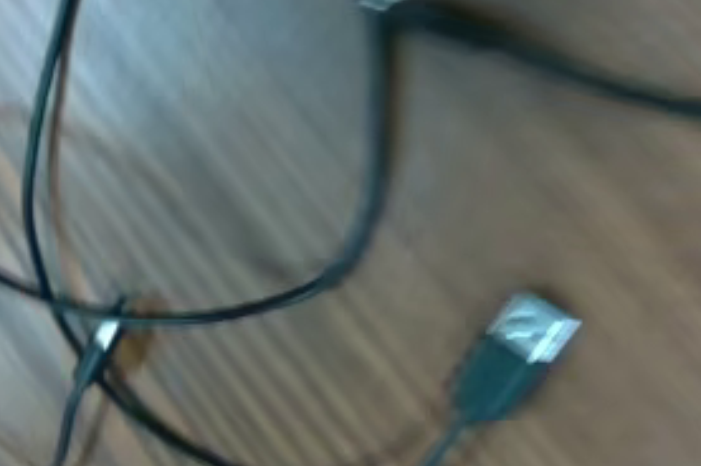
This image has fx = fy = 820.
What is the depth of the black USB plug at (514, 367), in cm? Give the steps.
Real size ≈ 1.6 cm
Edge pixels: (478, 341), (538, 384)
Size in the image = √((538 - 478)² + (384 - 341)²) = 74 px
Depth = focal length × real size / size in the image = 820 × 1.6 / 74 = 17.7 cm
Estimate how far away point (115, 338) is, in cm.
25.4
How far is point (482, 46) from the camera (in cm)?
17.9
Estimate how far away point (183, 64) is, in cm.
22.0
